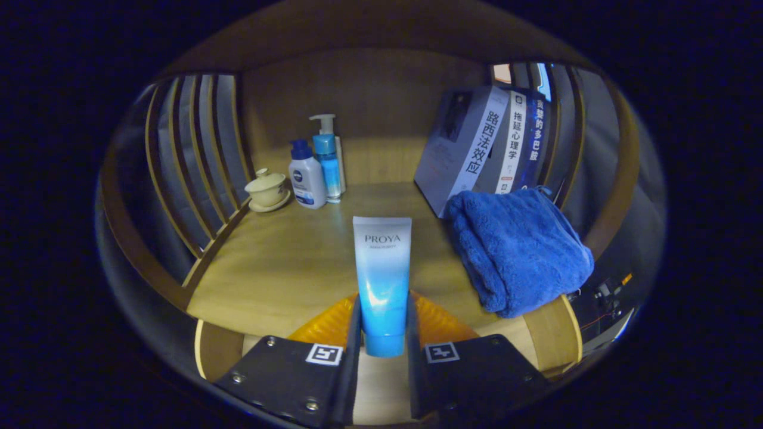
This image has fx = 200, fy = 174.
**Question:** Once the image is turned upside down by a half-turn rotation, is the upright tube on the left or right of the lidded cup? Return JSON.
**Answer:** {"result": "left"}

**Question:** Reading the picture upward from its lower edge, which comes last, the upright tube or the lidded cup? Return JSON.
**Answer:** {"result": "the lidded cup"}

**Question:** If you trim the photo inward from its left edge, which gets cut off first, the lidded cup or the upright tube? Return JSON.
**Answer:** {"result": "the lidded cup"}

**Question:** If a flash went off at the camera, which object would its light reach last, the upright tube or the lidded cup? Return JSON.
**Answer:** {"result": "the lidded cup"}

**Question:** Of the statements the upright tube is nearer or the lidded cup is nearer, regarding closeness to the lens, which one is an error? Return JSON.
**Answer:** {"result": "the lidded cup is nearer"}

